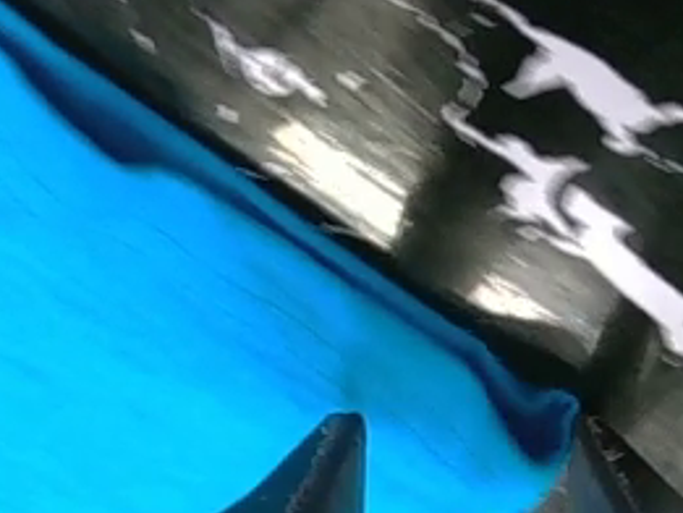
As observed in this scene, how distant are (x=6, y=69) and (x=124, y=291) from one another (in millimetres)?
36

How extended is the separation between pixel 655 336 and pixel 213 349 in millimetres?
66

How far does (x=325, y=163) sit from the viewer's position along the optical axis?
0.130 meters

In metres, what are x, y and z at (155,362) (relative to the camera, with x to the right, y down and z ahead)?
(-0.028, 0.017, 0.163)

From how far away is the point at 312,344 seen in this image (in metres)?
0.149

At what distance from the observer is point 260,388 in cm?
15.9

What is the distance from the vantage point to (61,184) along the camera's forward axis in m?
0.145

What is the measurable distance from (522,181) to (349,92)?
2.3cm

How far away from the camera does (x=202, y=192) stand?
137 mm

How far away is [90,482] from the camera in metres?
0.192

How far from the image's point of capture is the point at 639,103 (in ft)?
0.360

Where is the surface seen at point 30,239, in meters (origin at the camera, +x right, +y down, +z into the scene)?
(-0.044, -0.002, 0.154)

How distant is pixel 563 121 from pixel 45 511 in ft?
0.451

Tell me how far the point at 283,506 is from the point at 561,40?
58mm

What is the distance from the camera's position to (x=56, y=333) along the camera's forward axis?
0.166m

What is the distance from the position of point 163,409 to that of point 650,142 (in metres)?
0.093

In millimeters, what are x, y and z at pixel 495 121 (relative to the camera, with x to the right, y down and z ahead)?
(18, -15, 117)

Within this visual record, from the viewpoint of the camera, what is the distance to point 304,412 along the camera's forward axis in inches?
6.27
